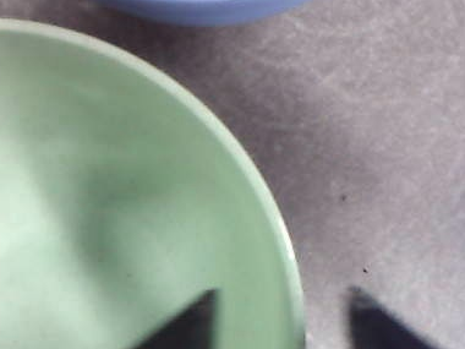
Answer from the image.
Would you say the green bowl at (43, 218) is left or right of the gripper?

Left.

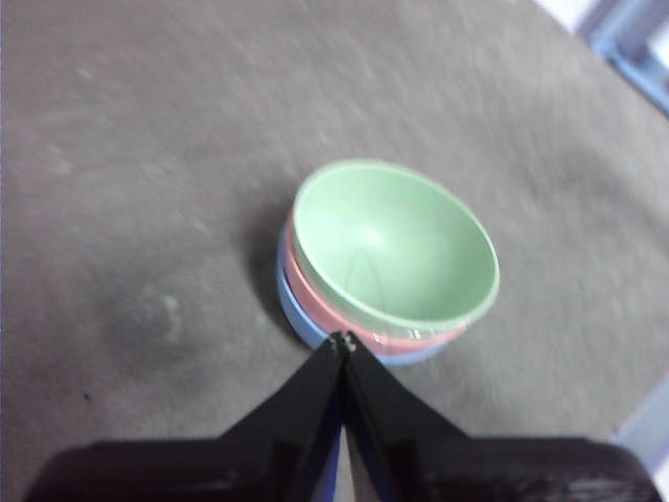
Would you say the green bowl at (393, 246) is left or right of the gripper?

Right.

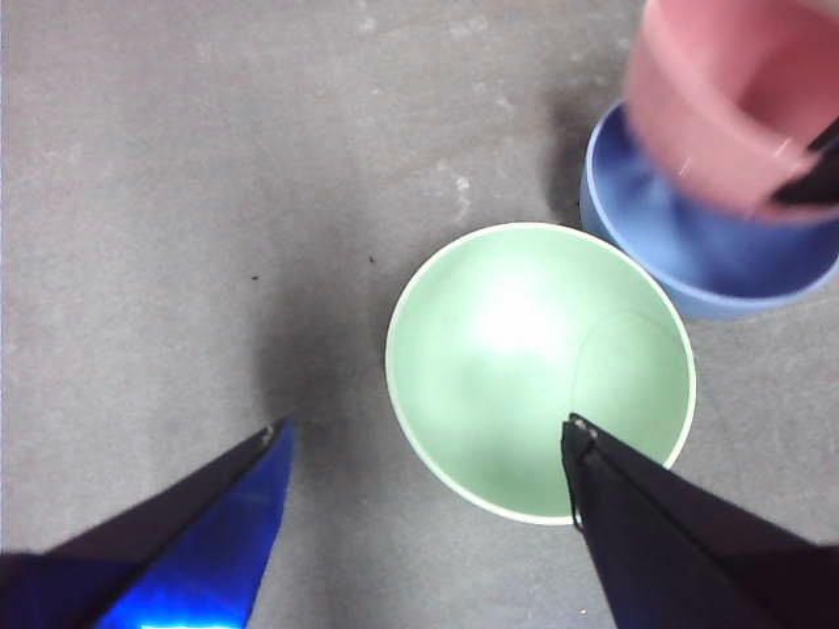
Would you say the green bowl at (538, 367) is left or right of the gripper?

Right.

